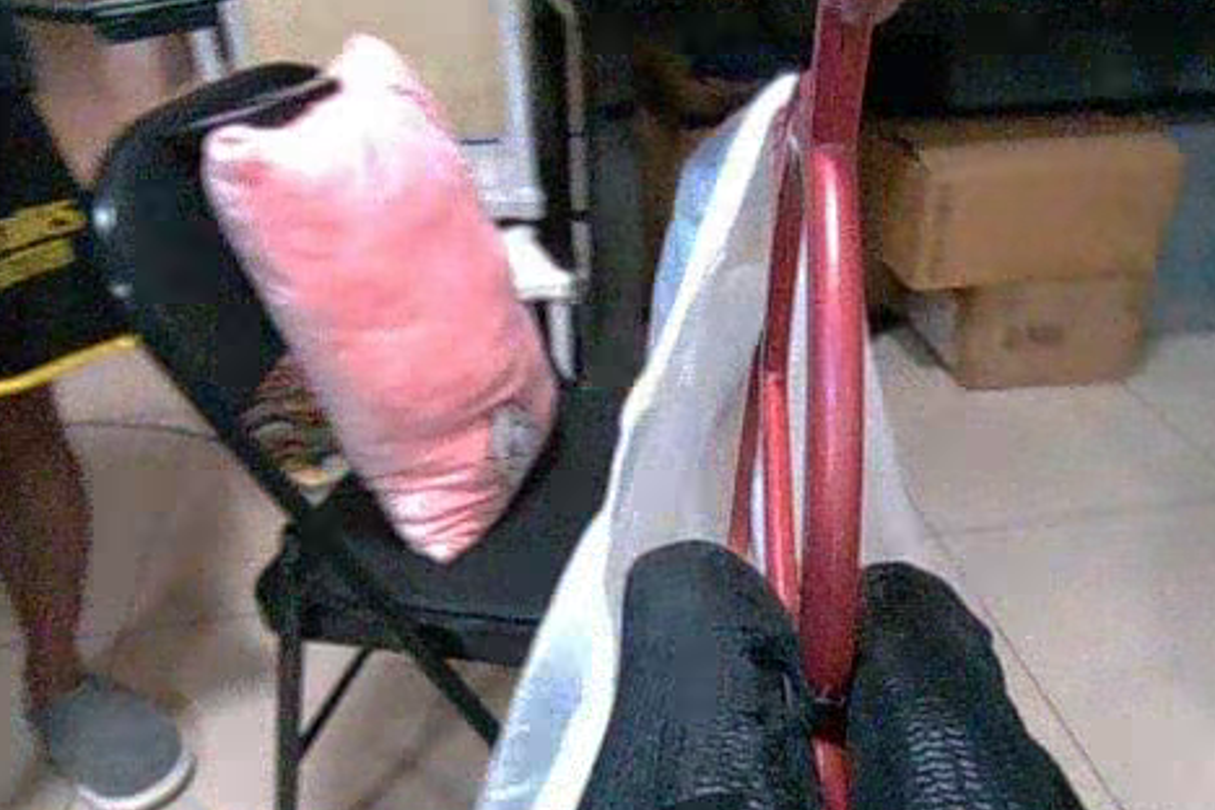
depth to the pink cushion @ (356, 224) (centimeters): 75
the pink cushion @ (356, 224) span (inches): 13
